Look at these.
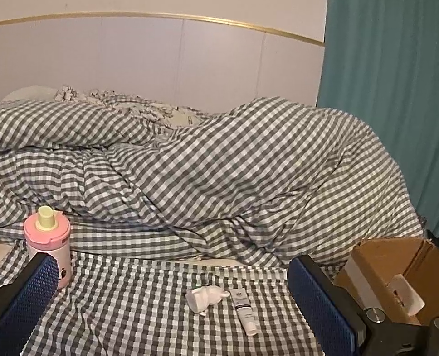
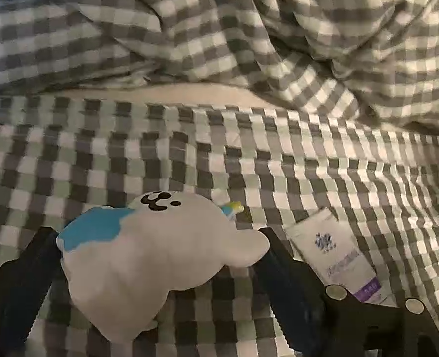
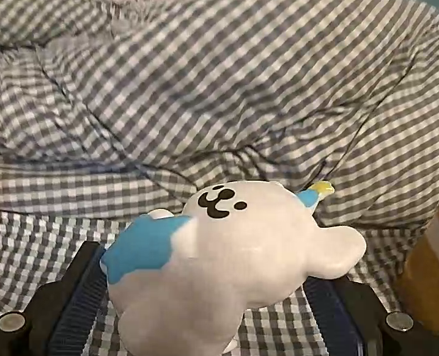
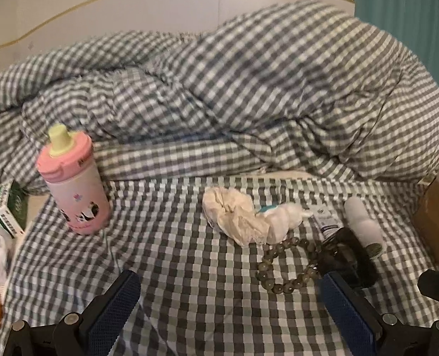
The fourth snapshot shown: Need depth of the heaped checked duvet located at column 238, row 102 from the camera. 30.1cm
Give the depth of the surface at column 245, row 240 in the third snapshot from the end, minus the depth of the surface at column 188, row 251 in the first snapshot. -46.3cm
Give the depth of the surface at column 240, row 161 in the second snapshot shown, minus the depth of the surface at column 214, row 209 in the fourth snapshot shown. -8.9cm
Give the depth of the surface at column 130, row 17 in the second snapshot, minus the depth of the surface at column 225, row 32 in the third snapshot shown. -23.2cm
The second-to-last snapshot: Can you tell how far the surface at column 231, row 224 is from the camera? 9.7cm
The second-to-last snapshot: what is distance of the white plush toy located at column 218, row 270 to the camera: 9.0cm
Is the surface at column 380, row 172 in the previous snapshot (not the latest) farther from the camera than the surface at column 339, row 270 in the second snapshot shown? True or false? true
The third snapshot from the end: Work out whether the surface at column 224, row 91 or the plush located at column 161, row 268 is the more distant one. the surface at column 224, row 91
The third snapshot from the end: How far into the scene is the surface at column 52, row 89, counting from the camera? 16.1cm
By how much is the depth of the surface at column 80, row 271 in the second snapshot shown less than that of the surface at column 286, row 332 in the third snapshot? 29.9cm
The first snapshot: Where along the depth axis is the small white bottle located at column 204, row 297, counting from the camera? 44.1cm
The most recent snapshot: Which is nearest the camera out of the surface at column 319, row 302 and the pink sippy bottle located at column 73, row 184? the surface at column 319, row 302
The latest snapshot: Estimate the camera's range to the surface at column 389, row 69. 28.9cm
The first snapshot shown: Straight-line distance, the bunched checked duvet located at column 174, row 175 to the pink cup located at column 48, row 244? 25.0cm
